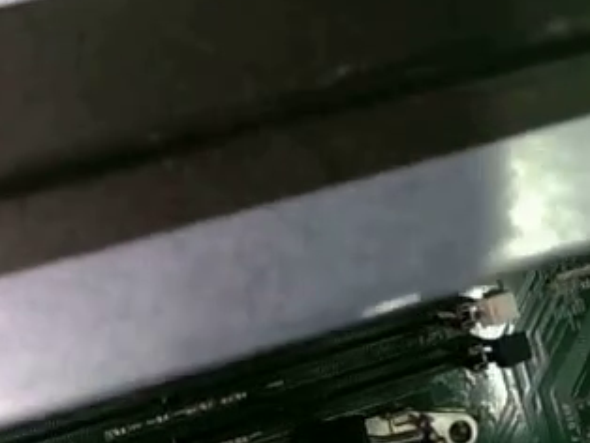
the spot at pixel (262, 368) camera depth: 18.0cm
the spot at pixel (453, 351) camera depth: 18.7cm
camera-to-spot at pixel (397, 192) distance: 3.6cm
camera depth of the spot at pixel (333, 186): 3.5cm
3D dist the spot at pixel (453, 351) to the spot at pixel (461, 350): 0.2cm
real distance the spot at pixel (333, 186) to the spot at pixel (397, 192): 0.3cm
